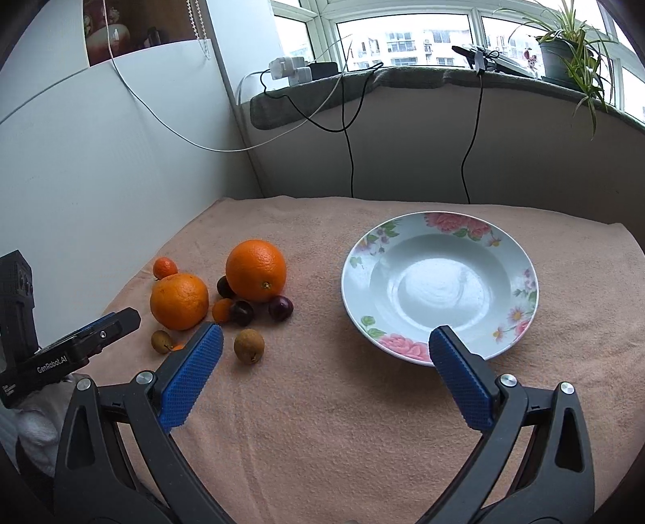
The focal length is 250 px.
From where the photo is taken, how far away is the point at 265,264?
230 mm

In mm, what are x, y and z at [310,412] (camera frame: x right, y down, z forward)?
(-9, 110, 158)

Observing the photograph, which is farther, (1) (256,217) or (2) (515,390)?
(1) (256,217)

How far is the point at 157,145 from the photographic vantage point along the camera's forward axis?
1.128ft

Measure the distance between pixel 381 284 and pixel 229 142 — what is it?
49.5 cm

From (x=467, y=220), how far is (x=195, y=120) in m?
0.52

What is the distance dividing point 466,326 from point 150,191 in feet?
1.61

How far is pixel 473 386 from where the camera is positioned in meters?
0.06

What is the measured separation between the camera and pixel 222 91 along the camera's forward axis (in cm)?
44.5

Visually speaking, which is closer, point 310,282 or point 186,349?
point 186,349

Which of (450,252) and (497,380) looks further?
(450,252)

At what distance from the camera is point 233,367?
201 millimetres

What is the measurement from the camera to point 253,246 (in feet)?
0.80

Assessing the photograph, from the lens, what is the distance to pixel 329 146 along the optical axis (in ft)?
1.53

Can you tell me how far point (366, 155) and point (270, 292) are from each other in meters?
0.35

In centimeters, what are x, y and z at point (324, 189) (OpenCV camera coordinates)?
(0.4, -16.3, 54.3)

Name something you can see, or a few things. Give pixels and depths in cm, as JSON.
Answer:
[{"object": "empty white floral-rimmed plate", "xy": [440, 285], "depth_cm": 21.5}]

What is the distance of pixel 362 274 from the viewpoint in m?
0.23
